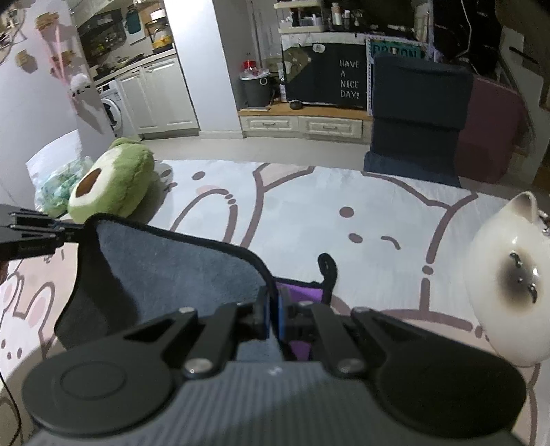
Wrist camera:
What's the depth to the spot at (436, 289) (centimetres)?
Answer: Somewhere near 23.5 cm.
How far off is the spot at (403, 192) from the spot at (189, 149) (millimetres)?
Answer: The distance is about 2172 mm.
